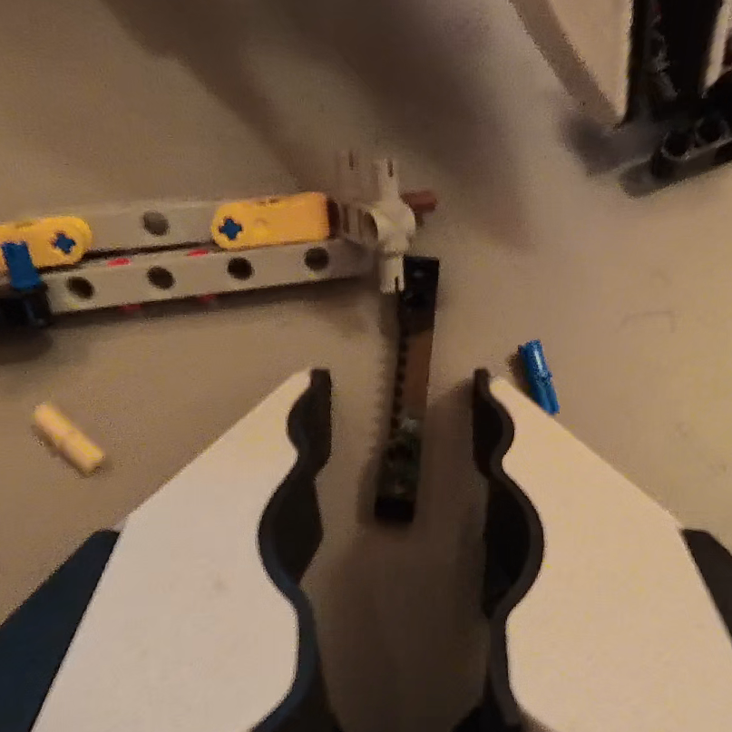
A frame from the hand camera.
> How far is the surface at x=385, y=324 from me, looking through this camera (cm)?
16.1
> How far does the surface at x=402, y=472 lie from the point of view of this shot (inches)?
5.6
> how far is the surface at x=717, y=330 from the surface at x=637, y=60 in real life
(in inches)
2.7
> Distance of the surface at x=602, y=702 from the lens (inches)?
2.6
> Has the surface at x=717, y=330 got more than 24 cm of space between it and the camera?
No.
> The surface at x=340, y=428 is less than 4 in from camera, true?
No.
